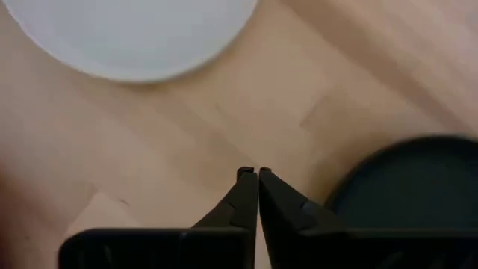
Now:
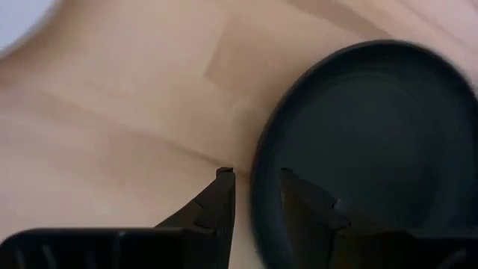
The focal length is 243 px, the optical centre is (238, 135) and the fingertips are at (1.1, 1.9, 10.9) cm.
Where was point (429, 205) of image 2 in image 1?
out of view
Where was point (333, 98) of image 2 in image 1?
[404, 173]
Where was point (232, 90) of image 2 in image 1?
[318, 141]
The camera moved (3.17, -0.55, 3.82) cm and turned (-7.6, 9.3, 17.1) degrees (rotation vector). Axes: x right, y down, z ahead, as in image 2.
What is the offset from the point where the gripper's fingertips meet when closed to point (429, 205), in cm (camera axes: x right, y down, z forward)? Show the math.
Same point in image 1: out of view, so can't triangulate
Estimated depth: about 20.4 cm
Right of the camera: about 16.3 cm
Down from the camera: about 5.9 cm
Offset = (right, down, depth) - fingertips = (16.3, 5.9, 20.4) - (1.1, 1.9, 10.9) = (15.2, 4.0, 9.5) cm
Between the fingers? no
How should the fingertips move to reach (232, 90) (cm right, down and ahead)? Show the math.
Same point in image 1: (318, 141)
Lens distortion: small
Without the rotation = (318, 141) rotated by (7.6, -9.3, -17.1) degrees = (271, 92)
Shift in x = 271 - 232 = 39 px
Pixels from centre = 271 - 238 = 33 px
Depth = (focal length * move right - pixels from centre * move ahead) / shift = (243 * 3.17 - 33 * 3.82) / 39 = (770.31 - 126.06) / 39 = 644.25 / 39 = 16.5 cm
Right of the camera = (x - centre x) * depth / focal length = (232 - 238) * 16.5 / 243 = -0.4 cm
Down from the camera = (y - centre y) * depth / focal length = (90 - 135) * 16.5 / 243 = -3.1 cm
Offset = (right, down, depth) - fingertips = (-0.4, -3.1, 16.5) - (1.1, 1.9, 10.9) = (-1.5, -5.0, 5.6) cm
Between the fingers? no
